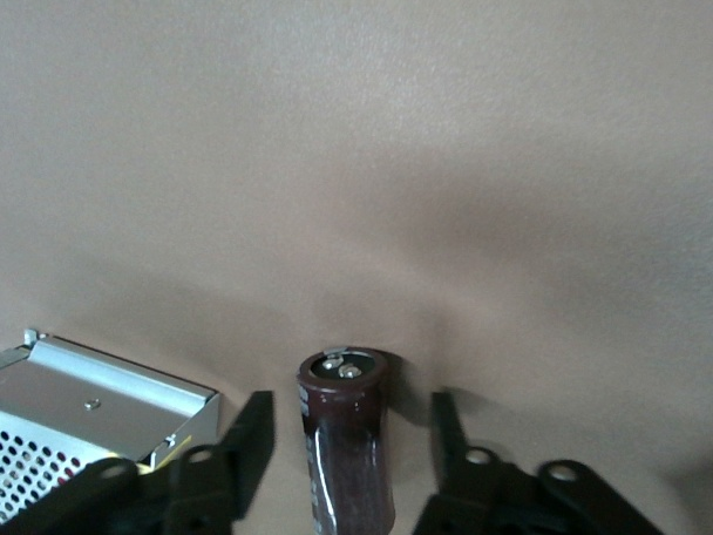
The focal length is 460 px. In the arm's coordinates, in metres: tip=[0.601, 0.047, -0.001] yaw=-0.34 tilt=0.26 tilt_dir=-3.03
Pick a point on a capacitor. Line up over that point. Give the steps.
Capacitor: pixel (345, 441)
Spot straight below the gripper: (350, 430)
Offset right in the image ≈ 0.007 m
Offset up in the image ≈ 0.013 m (as if seen from straight overhead; perspective puts the point's pixel below the landing spot)
Image right, in the arm's axes = (cos(yaw), sin(yaw)) = (cos(-0.34), sin(-0.34)) = (0.943, -0.333)
Image up, in the arm's axes = (-sin(yaw), cos(yaw)) = (0.333, 0.943)
Move = offset right * image right + offset up * image up = 0.007 * (0.943, -0.333) + 0.013 * (0.333, 0.943) = (0.011, 0.010) m
Target = tip + move = (0.601, 0.047) + (0.011, 0.010) = (0.612, 0.057) m
Length of the move = sqrt(0.011^2 + 0.010^2) = 0.015 m
Lined up before the move (within 0.02 m)? 0.015 < 0.02, so yes
